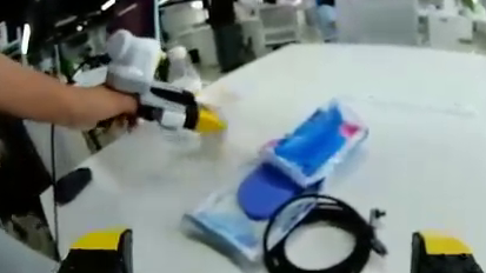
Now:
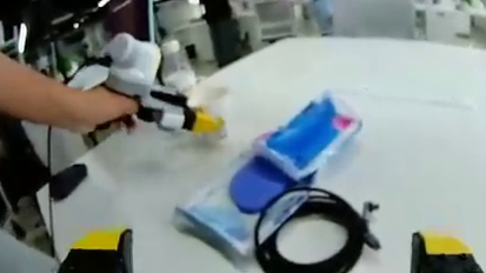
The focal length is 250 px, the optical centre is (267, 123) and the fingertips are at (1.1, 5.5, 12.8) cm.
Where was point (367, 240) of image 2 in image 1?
[374, 246]
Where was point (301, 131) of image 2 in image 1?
[309, 138]
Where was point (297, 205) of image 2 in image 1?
[305, 212]
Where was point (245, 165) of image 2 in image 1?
[253, 172]
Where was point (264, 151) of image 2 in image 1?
[271, 158]
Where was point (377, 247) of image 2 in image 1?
[383, 253]
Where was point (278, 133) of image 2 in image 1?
[285, 140]
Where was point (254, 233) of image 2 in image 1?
[263, 240]
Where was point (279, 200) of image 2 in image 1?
[287, 207]
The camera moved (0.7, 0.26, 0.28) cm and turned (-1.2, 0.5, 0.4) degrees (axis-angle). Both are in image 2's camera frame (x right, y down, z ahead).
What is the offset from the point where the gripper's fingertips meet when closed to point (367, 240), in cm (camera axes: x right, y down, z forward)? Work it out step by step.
In image 1: (374, 246)
Lens distortion: too large to triangulate
Depth by eye ≈ 19.6 cm
Right of the camera ≈ 9.0 cm
Down from the camera ≈ 10.6 cm
From the fingertips = (right, down, depth) - fingertips = (9.0, 10.6, 19.6) - (1.1, 5.5, 12.8) = (7.9, 5.1, 6.8) cm
Between the fingers? no
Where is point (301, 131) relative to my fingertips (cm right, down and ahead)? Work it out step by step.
In image 1: (309, 138)
Lens distortion: small
With the camera's turn undone = (309, 138) rotated by (1.2, -0.5, -0.4) degrees = (307, 132)
Parallax in x = 307 - 301 = 6 px, too small to triangulate
Depth by eye ≈ 32.4 cm
Right of the camera = (x - centre x) * depth / focal length = (301 - 267) * 32.4 / 250 = 4.4 cm
Down from the camera = (y - centre y) * depth / focal length = (131 - 123) * 32.4 / 250 = 1.0 cm
From the fingertips = (right, down, depth) - fingertips = (4.4, 1.0, 32.4) - (1.1, 5.5, 12.8) = (3.3, -4.5, 19.6) cm
Between the fingers? no
